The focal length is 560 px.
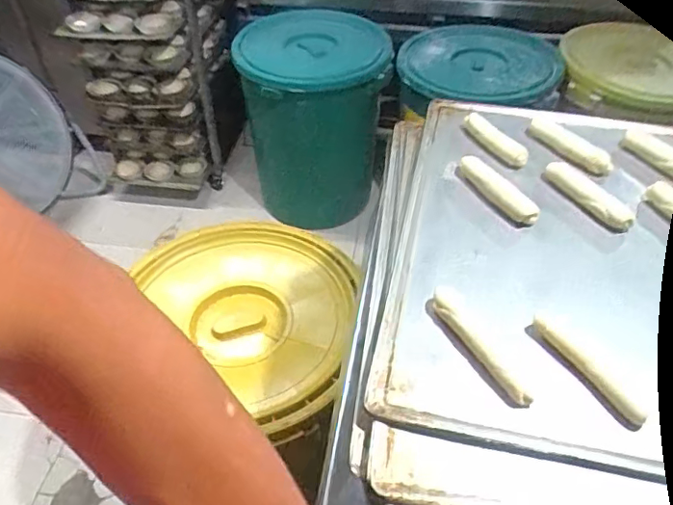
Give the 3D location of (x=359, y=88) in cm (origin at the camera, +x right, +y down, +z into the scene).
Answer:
(6.2, -44.2, 152.0)

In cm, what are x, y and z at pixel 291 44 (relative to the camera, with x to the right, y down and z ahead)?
(-13.2, -60.4, 164.4)

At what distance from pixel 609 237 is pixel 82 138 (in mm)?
1753

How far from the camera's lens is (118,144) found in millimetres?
1857

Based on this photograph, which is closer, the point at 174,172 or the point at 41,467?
the point at 41,467

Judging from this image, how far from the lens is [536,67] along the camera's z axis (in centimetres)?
144.9

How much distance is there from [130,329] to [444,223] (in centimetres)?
36.4

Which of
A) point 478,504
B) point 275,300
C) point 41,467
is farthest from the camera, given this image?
point 41,467

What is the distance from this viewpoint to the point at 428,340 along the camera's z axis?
453 millimetres

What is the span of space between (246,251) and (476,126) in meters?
0.531

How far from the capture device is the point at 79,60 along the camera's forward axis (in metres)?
1.693

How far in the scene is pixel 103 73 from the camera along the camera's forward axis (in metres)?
1.702

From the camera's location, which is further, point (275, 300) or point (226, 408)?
point (275, 300)

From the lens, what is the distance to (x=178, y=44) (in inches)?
63.28

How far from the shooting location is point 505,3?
6.575 feet

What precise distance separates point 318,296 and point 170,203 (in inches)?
44.96

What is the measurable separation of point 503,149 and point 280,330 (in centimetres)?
47.3

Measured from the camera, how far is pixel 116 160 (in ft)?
6.233

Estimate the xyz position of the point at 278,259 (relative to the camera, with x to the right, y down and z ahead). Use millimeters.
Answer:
(-105, 13, 1025)

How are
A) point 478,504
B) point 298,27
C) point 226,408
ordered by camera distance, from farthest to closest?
point 298,27
point 478,504
point 226,408

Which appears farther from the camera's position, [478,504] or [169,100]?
[169,100]

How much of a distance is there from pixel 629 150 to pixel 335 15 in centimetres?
130.2

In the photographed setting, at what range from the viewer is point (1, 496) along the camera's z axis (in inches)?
48.55
